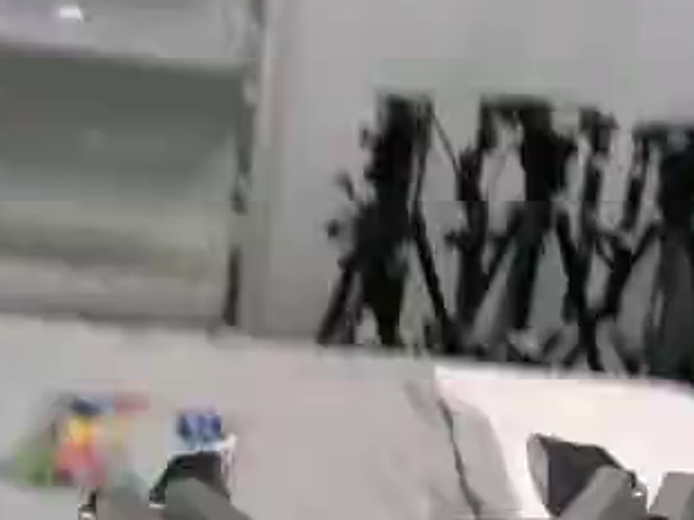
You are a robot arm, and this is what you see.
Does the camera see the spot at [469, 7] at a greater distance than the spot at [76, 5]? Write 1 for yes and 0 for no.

1

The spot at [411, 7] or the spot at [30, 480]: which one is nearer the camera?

the spot at [30, 480]

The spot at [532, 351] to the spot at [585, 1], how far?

84 cm

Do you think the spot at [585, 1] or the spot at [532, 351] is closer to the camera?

the spot at [532, 351]

